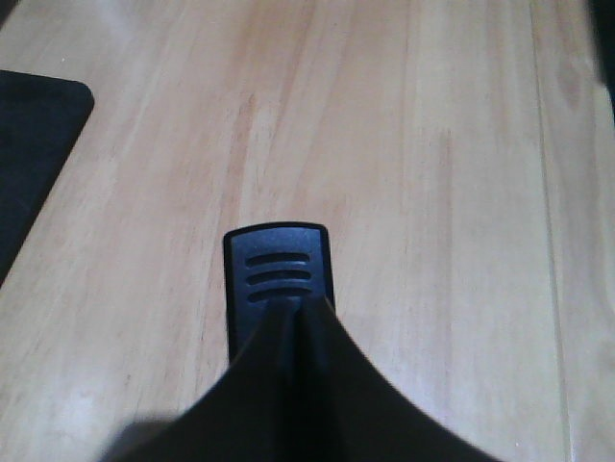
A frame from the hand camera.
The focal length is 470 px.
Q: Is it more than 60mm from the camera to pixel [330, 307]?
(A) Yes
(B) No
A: (A) Yes
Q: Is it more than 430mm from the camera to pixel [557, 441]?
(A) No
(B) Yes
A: (A) No
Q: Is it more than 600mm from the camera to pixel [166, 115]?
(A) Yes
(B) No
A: (B) No
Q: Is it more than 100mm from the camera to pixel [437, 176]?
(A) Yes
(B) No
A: (A) Yes
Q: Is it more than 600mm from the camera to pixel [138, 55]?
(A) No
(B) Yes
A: (A) No
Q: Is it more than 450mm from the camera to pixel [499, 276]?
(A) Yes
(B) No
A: (B) No
